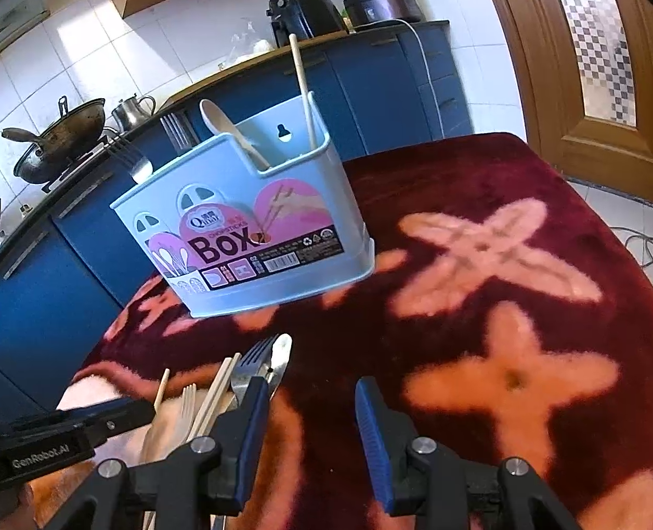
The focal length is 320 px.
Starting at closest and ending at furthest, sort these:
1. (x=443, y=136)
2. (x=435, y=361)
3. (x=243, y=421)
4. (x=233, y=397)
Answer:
(x=243, y=421)
(x=435, y=361)
(x=233, y=397)
(x=443, y=136)

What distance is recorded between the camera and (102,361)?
0.949 feet

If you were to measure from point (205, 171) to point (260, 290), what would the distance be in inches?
4.25

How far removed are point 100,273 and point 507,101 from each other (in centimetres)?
166.2

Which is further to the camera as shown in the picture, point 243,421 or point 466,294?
point 466,294

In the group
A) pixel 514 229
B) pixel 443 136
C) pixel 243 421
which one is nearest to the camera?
pixel 243 421

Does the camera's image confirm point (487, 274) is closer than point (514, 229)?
Yes

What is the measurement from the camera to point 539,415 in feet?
0.354

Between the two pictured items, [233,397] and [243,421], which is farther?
[233,397]

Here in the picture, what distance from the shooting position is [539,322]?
14.6cm

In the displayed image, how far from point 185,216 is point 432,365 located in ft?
0.642

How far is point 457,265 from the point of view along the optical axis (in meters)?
0.214

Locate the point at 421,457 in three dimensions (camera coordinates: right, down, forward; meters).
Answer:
(0.025, 0.048, 0.068)

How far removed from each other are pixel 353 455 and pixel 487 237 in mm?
186

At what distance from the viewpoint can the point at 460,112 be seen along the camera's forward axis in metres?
1.300

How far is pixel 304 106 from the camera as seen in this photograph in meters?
0.223

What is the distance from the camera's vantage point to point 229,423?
0.085m

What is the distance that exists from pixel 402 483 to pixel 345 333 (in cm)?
13.6

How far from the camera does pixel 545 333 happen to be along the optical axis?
0.456 feet

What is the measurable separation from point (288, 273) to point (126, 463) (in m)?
0.196

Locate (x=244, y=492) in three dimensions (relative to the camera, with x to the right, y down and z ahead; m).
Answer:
(-0.020, 0.056, 0.062)

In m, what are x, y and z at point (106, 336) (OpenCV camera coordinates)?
(-0.290, 0.086, 0.340)

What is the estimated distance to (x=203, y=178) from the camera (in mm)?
204
